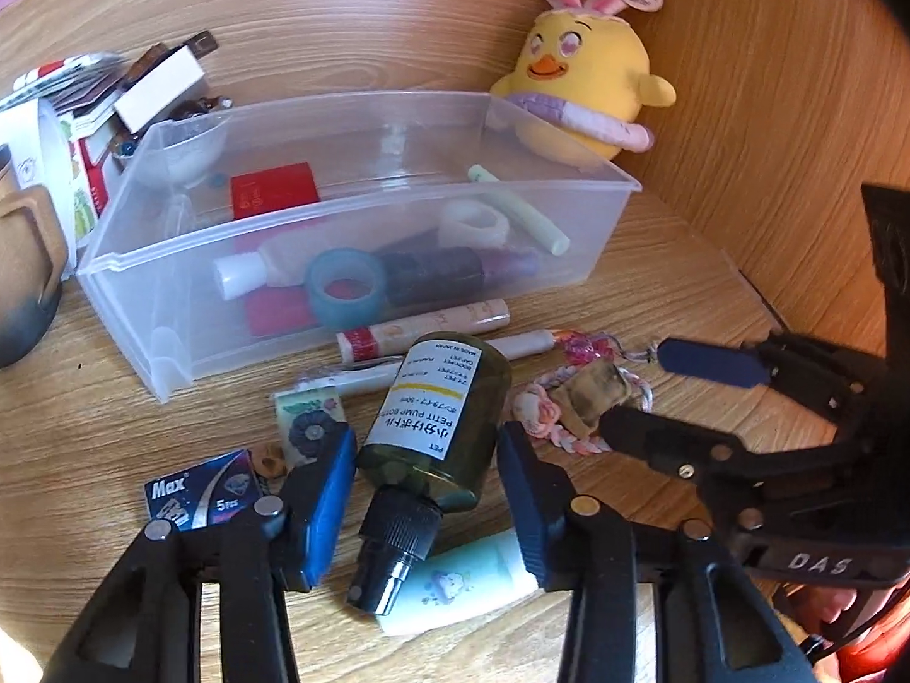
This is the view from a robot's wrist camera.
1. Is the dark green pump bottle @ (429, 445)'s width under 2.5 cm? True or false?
false
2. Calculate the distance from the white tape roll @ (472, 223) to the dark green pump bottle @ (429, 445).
approx. 9.2 cm
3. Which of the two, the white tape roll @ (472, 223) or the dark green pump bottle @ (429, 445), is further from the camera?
the white tape roll
